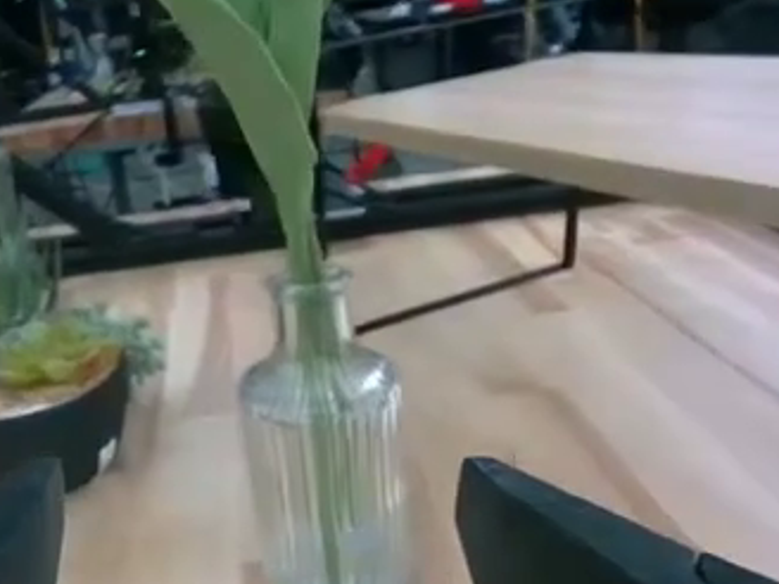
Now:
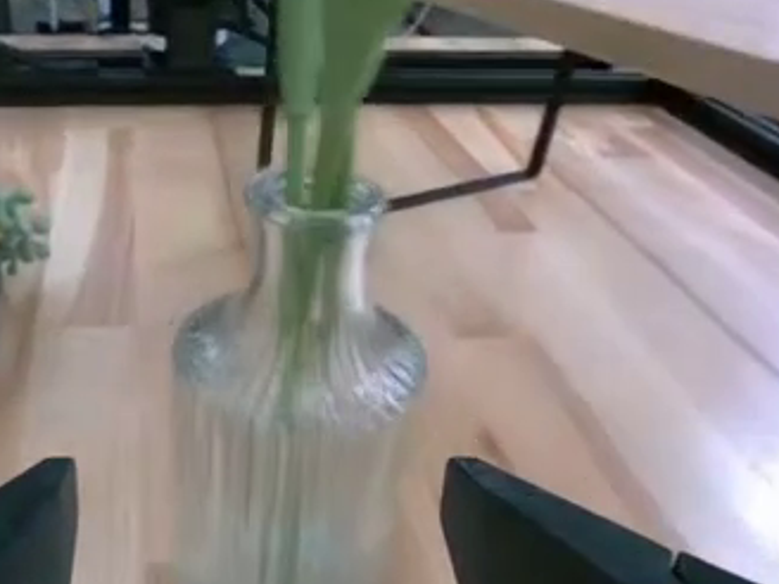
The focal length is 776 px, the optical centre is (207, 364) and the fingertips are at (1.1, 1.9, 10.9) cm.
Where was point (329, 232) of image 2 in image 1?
[318, 297]
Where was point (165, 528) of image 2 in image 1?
[256, 542]
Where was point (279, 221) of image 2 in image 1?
[288, 295]
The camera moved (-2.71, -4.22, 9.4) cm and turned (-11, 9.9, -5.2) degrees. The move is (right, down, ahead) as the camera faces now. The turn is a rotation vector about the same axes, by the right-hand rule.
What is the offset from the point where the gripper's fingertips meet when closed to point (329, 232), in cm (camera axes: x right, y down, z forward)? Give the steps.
Same point in image 1: (318, 297)
Lens distortion: small
Corrected for the turn = (318, 297) rotated by (11, -9.9, 5.2) degrees = (197, 148)
Shift in x = 197 - 329 = -132 px
Pixels from centre = 197 - 207 = -10 px
Depth = (focal length * move right - pixels from centre * move ahead) / shift = (776 * (-2.71) - (-10) * 9.4) / (-132) = (-2102.96 - (-94)) / (-132) = -2008.96 / (-132) = 15.2 cm
Right of the camera = (x - centre x) * depth / focal length = (329 - 207) * 15.2 / 776 = 2.4 cm
Down from the camera = (y - centre y) * depth / focal length = (232 - 364) * 15.2 / 776 = -2.6 cm
Offset = (right, down, depth) - fingertips = (2.4, -2.6, 15.2) - (1.1, 1.9, 10.9) = (1.3, -4.5, 4.3) cm
If I closed now, would that point be between the fingertips? no
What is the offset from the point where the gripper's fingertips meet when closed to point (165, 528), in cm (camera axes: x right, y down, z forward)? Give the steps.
Same point in image 1: (256, 542)
Lens distortion: small
Corrected for the turn = (256, 542) rotated by (11, -9.9, 5.2) degrees = (112, 388)
Shift in y = 388 - 528 = -140 px
Pixels from centre = 388 - 364 = 24 px
Depth = (focal length * move down - pixels from centre * move ahead) / shift = (776 * (-4.22) - 24 * 9.4) / (-140) = (-3274.72 - 225.6) / (-140) = -3500.32 / (-140) = 25.0 cm
Right of the camera = (x - centre x) * depth / focal length = (165 - 207) * 25.0 / 776 = -1.4 cm
Down from the camera = (y - centre y) * depth / focal length = (528 - 364) * 25.0 / 776 = 5.3 cm
Offset = (right, down, depth) - fingertips = (-1.4, 5.3, 25.0) - (1.1, 1.9, 10.9) = (-2.5, 3.4, 14.1) cm
If I closed now, would that point be between the fingertips? no
